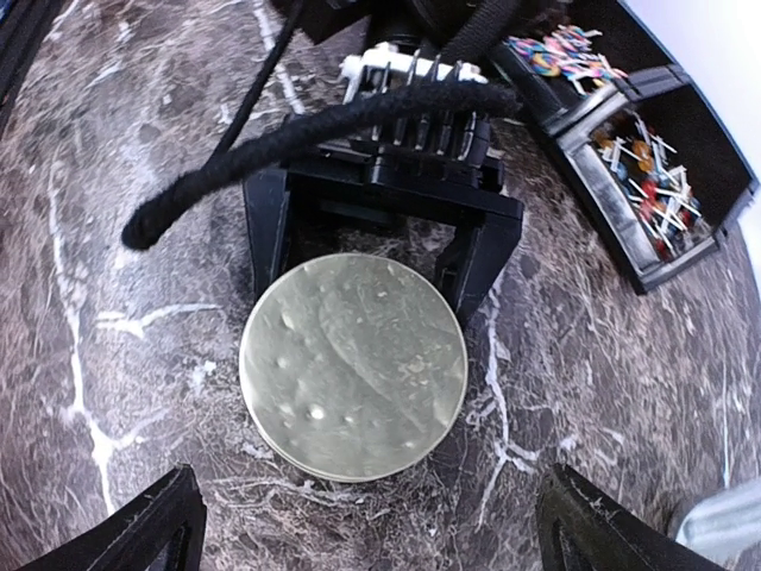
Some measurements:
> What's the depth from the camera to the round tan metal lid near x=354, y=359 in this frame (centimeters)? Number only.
14.1
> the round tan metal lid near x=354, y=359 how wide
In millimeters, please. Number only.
81
